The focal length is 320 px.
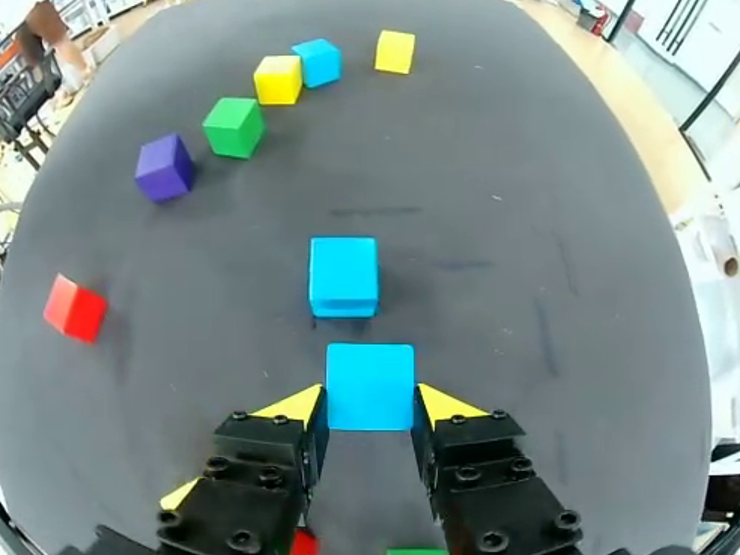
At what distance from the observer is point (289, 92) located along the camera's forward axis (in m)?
0.208

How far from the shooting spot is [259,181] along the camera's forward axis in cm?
19.0

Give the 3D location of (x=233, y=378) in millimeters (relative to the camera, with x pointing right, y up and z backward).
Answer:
(-70, -52, -147)

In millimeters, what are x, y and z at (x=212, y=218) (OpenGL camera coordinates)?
(-98, 36, -178)

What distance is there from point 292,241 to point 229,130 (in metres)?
0.085

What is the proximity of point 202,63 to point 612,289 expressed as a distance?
425 millimetres

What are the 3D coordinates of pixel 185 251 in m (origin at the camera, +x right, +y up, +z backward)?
(-0.112, 0.015, -0.169)

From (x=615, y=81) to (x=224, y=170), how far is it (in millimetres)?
3176

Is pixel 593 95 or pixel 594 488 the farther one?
pixel 593 95

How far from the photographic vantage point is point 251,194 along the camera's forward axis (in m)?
0.186

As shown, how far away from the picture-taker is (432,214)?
0.189 metres

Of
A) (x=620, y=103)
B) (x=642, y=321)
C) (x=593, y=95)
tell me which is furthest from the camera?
(x=620, y=103)

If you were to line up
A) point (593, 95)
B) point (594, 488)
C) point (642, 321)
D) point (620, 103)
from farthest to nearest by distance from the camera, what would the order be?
point (620, 103)
point (593, 95)
point (642, 321)
point (594, 488)

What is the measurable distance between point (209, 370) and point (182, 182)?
12.0cm

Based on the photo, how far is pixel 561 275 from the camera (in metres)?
0.180

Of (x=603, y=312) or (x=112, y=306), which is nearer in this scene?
(x=112, y=306)

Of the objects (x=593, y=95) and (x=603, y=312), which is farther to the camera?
(x=593, y=95)

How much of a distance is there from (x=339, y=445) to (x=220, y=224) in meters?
0.142

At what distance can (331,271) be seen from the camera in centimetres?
14.0

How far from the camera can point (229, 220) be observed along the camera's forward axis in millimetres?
179

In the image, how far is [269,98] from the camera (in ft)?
0.696

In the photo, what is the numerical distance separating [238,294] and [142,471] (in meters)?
0.125

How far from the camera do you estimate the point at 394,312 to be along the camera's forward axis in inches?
6.53
